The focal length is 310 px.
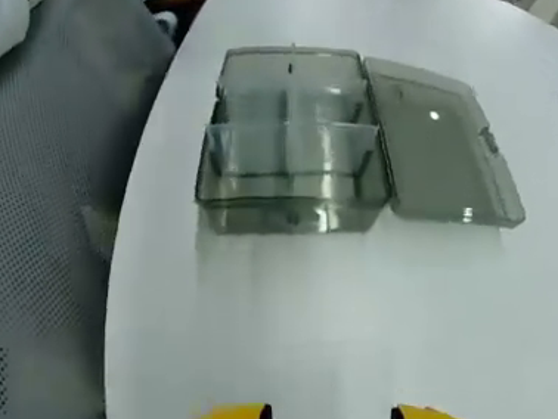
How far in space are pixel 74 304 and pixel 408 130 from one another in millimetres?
284

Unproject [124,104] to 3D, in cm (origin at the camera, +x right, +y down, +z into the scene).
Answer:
(-16.5, -11.7, 29.1)

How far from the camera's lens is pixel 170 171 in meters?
0.245

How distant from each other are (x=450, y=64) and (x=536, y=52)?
0.341 m

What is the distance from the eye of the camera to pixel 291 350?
17.6cm

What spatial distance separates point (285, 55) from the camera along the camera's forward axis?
0.837 ft

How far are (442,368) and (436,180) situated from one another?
0.134m

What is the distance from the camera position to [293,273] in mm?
201

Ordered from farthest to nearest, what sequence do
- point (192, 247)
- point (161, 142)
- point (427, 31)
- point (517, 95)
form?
point (427, 31) > point (517, 95) > point (161, 142) > point (192, 247)

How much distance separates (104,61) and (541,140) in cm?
49.6

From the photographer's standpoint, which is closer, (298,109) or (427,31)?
(298,109)

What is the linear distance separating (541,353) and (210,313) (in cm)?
25.4

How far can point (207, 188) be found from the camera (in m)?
0.187

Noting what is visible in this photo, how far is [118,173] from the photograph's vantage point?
276 millimetres

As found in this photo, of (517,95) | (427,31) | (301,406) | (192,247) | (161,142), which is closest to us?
(301,406)

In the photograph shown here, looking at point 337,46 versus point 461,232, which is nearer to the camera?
point 461,232

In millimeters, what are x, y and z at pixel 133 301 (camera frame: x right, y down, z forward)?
(-103, 58, 193)

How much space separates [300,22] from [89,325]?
16.16 inches

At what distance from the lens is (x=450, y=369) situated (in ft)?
0.534

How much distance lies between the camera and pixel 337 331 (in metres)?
0.181

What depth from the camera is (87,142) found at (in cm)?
24.7

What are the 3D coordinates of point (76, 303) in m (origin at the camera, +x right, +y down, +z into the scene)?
(-0.150, 0.057, 0.184)

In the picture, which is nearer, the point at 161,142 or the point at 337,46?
the point at 161,142
